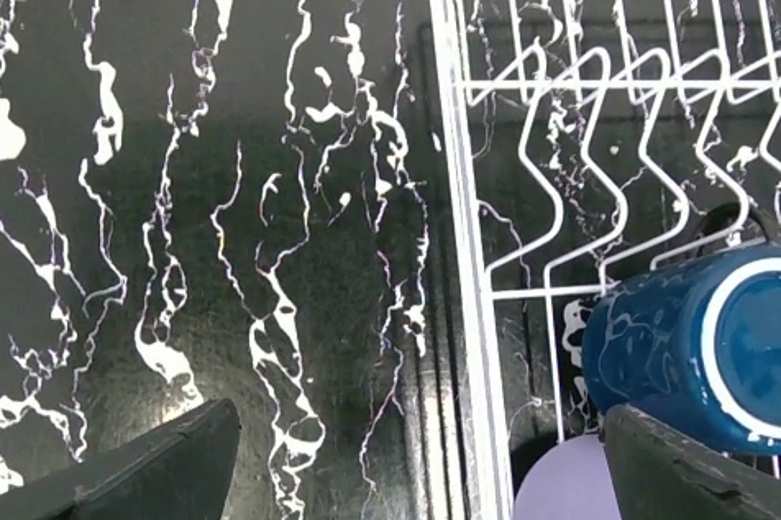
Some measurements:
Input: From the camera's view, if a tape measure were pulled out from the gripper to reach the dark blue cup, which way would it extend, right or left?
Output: right
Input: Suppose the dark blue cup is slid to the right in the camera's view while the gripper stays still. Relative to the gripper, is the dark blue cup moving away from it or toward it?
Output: away from it
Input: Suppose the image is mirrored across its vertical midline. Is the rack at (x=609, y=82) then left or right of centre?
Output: left
